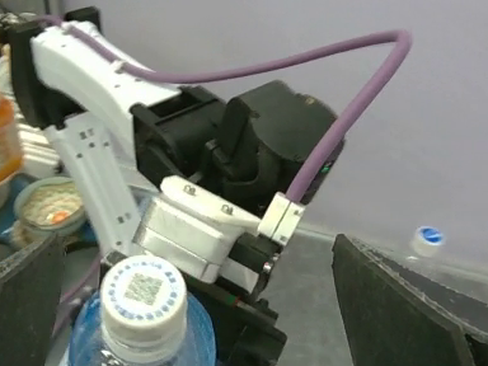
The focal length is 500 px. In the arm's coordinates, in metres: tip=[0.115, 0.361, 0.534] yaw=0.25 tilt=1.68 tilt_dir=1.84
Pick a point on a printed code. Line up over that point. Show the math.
Printed code: at (144, 287)
Going straight down, the gripper lands at: (187, 316)
Error right in the picture ≈ -0.016 m
Error up in the picture ≈ 0.006 m
Picture right, in the arm's axes = (cos(yaw), sin(yaw)) = (cos(0.25), sin(0.25)) = (0.969, 0.247)
Picture up, in the arm's axes = (-sin(yaw), cos(yaw)) = (-0.247, 0.969)
Move = error right * picture right + error up * picture up = -0.016 * (0.969, 0.247) + 0.006 * (-0.247, 0.969) = (-0.017, 0.002) m
Goal = tip + move = (0.115, 0.361) + (-0.017, 0.002) = (0.098, 0.363) m
Distance to move = sqrt((-0.017)^2 + 0.002^2) = 0.017 m
Lined up to begin with (within 0.02 m)? 0.017 < 0.02, so yes
